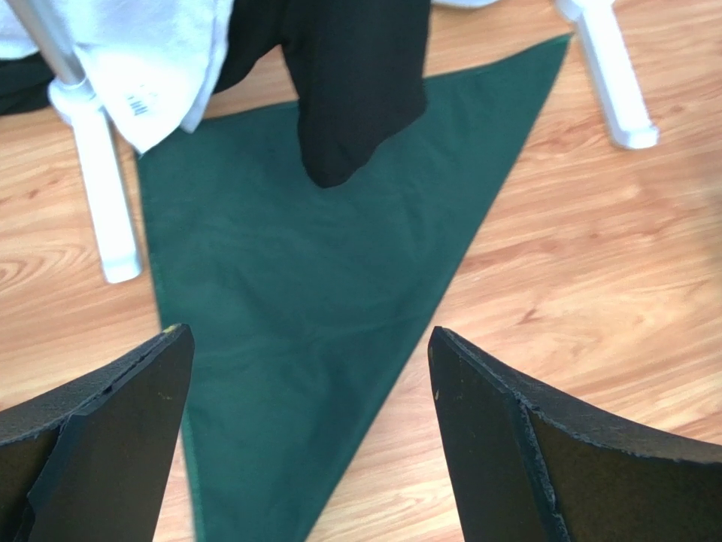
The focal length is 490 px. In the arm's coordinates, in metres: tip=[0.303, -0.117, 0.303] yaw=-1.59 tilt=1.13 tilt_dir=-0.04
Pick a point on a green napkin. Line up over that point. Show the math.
Green napkin: at (304, 269)
Where the gripper would land: (293, 379)
Error right in the picture ≈ 0.008 m
Error up in the picture ≈ 0.099 m
Picture right, in the arm's axes = (cos(yaw), sin(yaw)) = (cos(-1.59), sin(-1.59)) = (-0.019, -1.000)
Picture up, in the arm's axes = (-sin(yaw), cos(yaw)) = (1.000, -0.019)
Move = error right × picture right + error up × picture up = 0.008 × (-0.019, -1.000) + 0.099 × (1.000, -0.019) = (0.099, -0.010) m
New position = tip + move = (0.303, -0.117) + (0.099, -0.010) = (0.402, -0.127) m
Distance to move = √(0.099² + (-0.010)²) = 0.100 m
Already lined up (within 0.02 m)? 0.100 ≥ 0.02, so no
